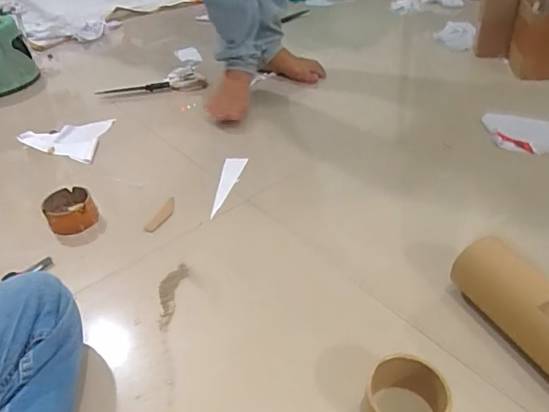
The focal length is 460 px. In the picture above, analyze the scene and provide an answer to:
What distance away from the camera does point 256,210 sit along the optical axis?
809 millimetres

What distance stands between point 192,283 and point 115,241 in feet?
0.63

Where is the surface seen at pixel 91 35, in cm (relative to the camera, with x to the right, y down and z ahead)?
(-72.0, -67.1, 179.4)

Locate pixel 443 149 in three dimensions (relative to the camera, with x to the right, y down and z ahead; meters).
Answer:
(0.336, -0.113, 0.906)

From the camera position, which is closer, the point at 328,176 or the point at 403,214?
the point at 403,214

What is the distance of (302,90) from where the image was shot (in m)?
1.25

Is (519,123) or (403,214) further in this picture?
(519,123)

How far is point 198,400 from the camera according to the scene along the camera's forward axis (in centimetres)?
54.5

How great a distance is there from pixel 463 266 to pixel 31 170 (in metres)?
1.64

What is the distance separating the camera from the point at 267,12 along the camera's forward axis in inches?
46.05

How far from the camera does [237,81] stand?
1108mm

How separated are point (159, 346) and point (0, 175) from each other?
4.770 ft

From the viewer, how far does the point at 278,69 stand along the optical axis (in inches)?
50.09

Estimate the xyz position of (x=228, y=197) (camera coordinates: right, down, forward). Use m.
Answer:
(-0.087, -0.017, 0.855)

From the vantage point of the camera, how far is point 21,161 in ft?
5.61

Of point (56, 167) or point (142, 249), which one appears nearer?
point (142, 249)

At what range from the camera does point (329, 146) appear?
3.175 feet

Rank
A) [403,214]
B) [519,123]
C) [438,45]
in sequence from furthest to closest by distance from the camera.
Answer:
[438,45] > [519,123] > [403,214]

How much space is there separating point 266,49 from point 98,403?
1006 mm

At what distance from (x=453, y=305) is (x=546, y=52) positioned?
848mm

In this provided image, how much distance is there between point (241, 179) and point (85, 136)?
464mm

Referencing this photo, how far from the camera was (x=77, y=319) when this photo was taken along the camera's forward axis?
56.5 cm

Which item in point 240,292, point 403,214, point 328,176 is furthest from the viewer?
point 328,176
